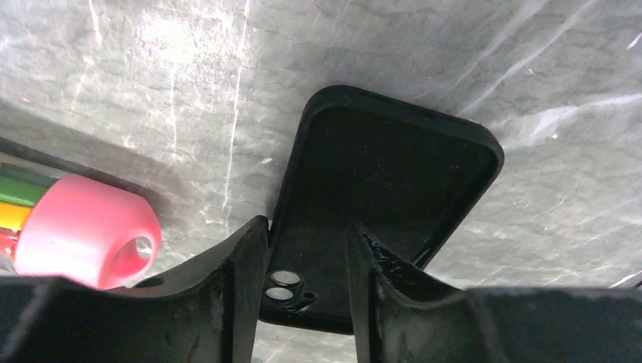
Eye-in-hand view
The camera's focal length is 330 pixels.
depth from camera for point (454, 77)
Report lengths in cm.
Roughly 11.0 cm.
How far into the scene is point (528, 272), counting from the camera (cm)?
17.5 cm, roughly.
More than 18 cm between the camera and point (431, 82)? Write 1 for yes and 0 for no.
0
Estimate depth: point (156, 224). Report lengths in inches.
The camera is 5.5 in from point (156, 224).
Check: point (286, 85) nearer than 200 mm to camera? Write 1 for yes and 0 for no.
1
